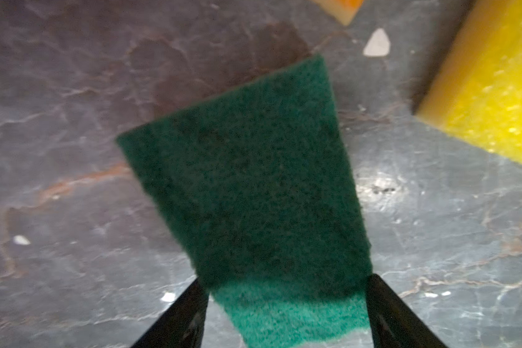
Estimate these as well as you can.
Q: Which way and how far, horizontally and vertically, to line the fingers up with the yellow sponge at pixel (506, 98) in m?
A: 0.068 right, 0.076 up
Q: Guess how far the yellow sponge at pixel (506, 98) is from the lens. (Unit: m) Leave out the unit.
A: 0.064
